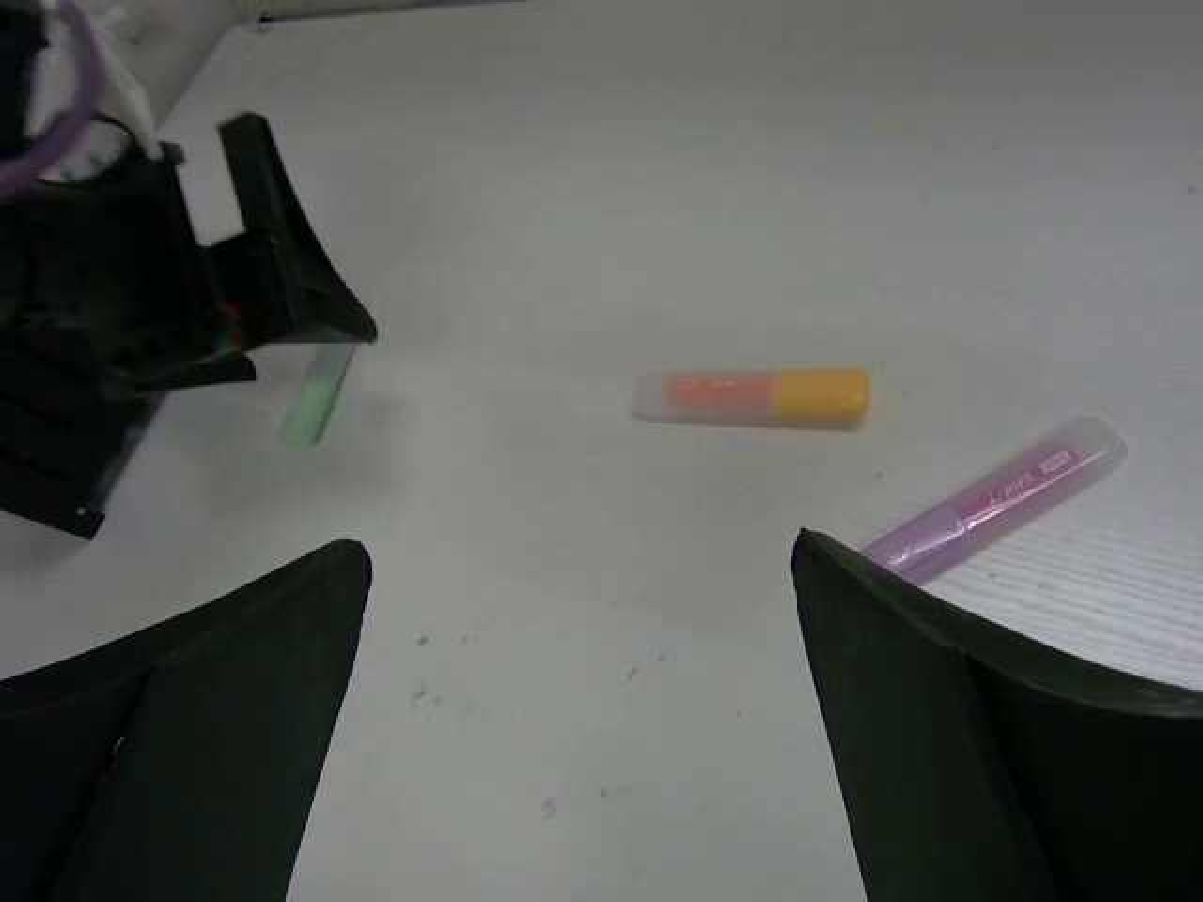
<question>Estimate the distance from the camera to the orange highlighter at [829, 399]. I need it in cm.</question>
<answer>34.7 centimetres</answer>
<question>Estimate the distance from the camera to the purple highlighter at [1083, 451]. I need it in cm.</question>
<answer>30.6 centimetres</answer>
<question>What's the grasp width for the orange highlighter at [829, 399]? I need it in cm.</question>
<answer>2.5 centimetres</answer>
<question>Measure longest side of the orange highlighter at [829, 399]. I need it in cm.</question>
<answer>12.0 centimetres</answer>
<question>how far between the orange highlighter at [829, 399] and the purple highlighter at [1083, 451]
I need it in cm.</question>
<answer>10.6 centimetres</answer>
